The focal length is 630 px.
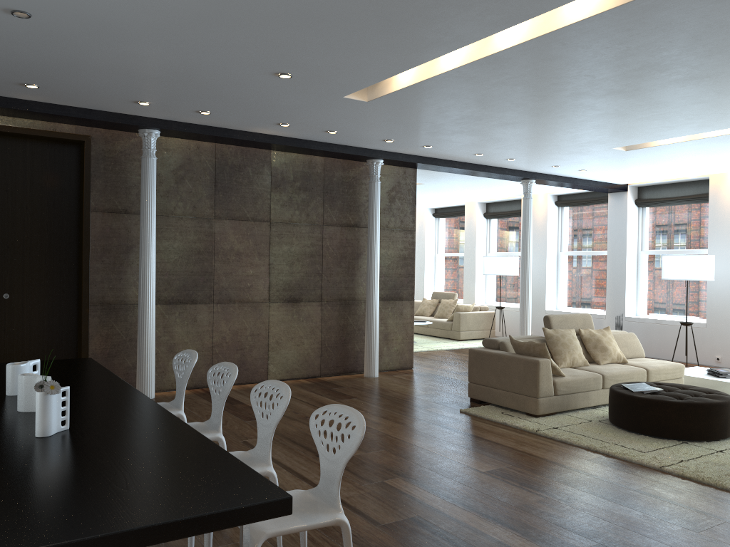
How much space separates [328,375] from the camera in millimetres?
8377

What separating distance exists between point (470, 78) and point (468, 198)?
28.3 feet

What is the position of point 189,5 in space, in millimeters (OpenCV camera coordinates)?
(-1045, -1596, 3759)

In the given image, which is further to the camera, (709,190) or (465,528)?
(709,190)

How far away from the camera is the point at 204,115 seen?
6496 mm

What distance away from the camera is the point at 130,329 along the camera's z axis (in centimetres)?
698

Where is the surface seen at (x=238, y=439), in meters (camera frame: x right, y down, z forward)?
(-1.05, 1.39, 5.27)

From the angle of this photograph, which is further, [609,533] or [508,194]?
[508,194]

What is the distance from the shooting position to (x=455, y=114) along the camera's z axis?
6281mm

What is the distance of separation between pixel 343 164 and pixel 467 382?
329cm

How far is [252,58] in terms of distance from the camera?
4708 millimetres

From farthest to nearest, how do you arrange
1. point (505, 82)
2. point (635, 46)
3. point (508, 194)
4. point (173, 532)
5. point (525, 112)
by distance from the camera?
point (508, 194) → point (525, 112) → point (505, 82) → point (635, 46) → point (173, 532)

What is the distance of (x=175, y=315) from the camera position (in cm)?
725

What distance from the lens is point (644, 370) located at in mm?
7088

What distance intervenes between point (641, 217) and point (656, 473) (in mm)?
7717

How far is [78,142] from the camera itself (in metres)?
6.76

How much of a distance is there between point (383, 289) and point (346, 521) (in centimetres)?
633

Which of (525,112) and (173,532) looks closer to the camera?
(173,532)

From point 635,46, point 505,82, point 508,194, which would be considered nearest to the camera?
point 635,46

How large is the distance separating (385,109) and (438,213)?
9935 mm

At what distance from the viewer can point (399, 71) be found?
195 inches

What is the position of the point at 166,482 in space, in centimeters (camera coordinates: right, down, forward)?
(-65, 69, 208)

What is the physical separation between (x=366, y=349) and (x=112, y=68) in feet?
15.6
